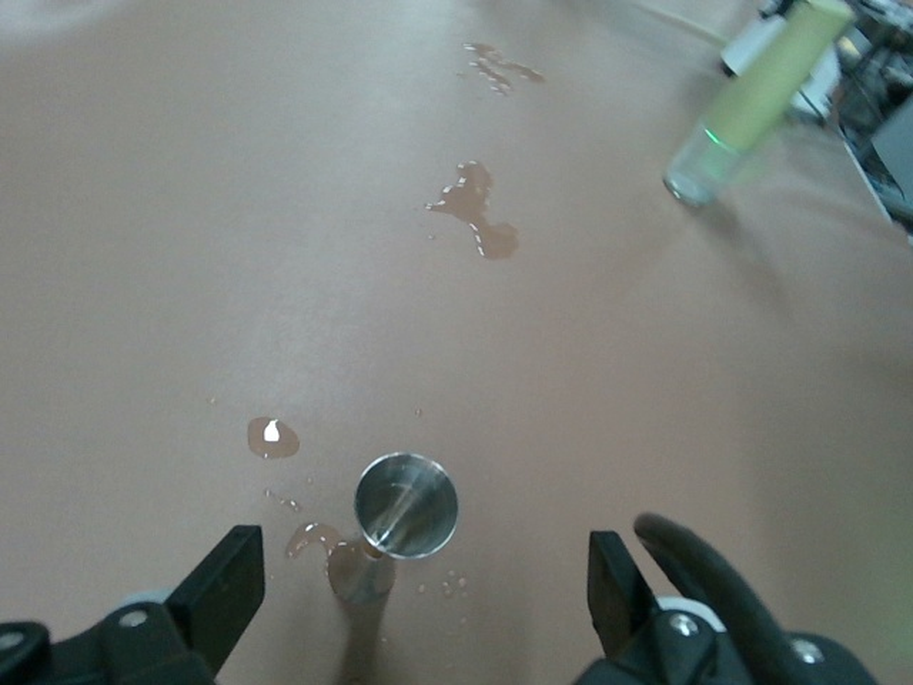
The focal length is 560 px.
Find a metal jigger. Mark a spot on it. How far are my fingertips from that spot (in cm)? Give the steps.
Where the fingertips would meet: at (426, 557), depth ≈ 16.4 cm
Metal jigger: at (407, 507), depth ≈ 26.0 cm
Forward = object depth - fingertip depth = 26.0 - 16.4 = 9.6 cm
Right of the fingertips ≈ -1.5 cm
Down from the fingertips ≈ 1.3 cm
Total distance = sqrt(forward^2 + right^2 + down^2) = sqrt(9.6^2 + (-1.5)^2 + 1.3^2) = 9.8 cm
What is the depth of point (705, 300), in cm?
60.0
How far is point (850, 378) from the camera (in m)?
0.600
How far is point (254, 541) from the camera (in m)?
0.146
